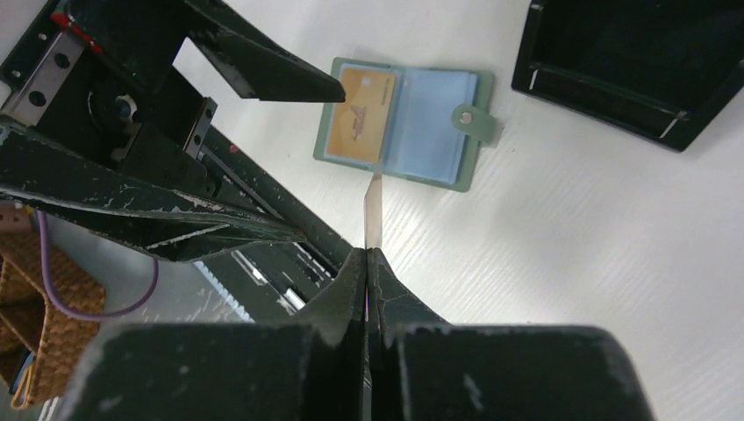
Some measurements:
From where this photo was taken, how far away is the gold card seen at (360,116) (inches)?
14.4 in.
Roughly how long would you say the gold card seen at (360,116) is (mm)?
86 mm.
